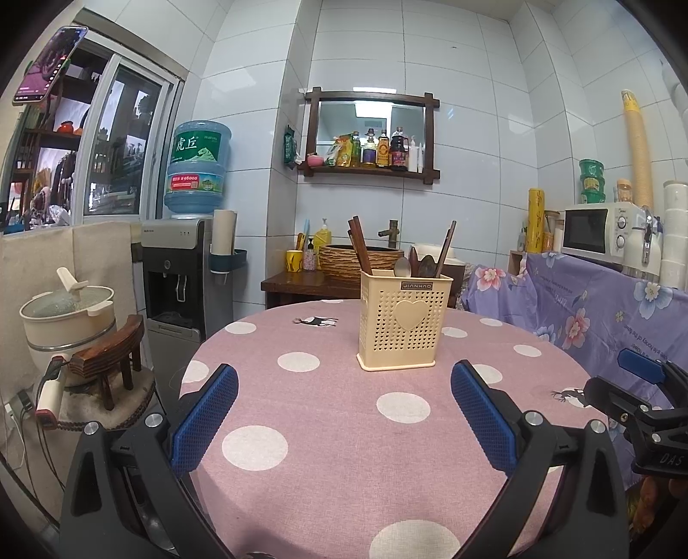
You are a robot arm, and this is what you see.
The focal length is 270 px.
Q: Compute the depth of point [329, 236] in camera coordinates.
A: 140.0 cm
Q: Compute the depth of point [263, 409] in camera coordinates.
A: 29.2 cm
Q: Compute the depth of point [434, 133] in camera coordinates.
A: 125.8 cm
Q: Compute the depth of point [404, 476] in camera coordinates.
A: 20.1 cm
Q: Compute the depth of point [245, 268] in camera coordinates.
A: 110.6 cm
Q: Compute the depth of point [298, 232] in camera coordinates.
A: 144.9 cm
